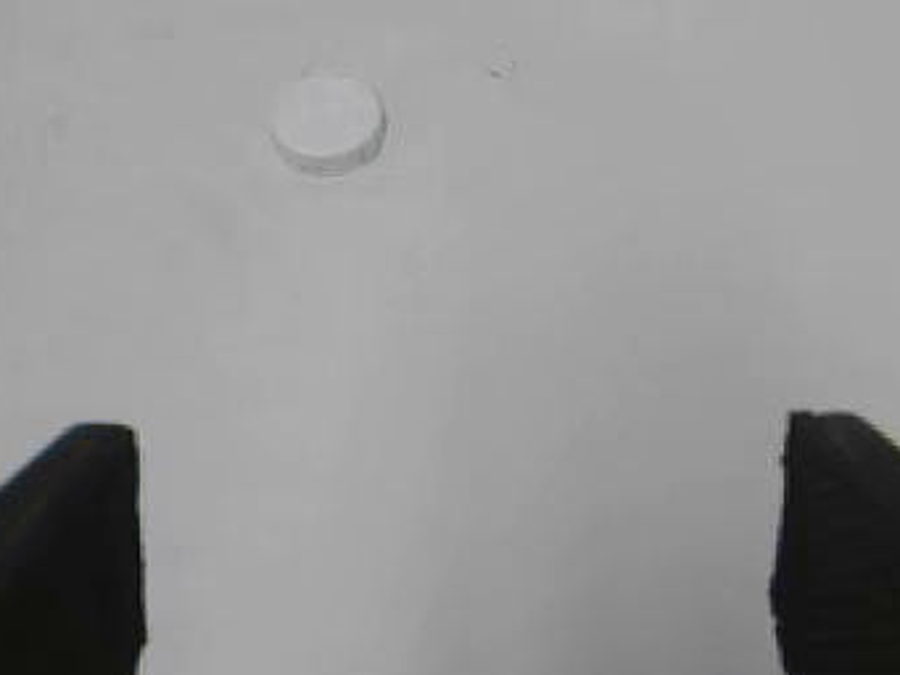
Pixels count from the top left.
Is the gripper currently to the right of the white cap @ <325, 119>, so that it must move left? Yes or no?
yes

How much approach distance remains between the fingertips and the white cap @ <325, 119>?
Around 33.5 cm to go.

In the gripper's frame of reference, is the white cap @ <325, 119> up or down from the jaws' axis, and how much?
You'd move 7.5 cm down.

